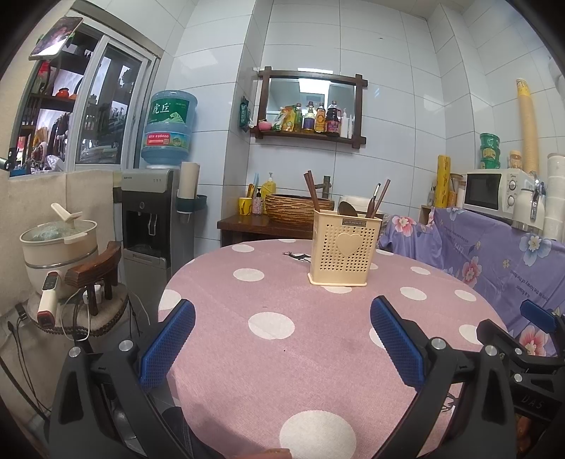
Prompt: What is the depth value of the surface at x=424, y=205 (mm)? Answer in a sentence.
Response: Its depth is about 1306 mm.

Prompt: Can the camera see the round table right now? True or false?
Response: True.

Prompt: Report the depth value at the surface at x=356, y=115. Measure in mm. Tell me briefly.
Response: Maybe 1243 mm.

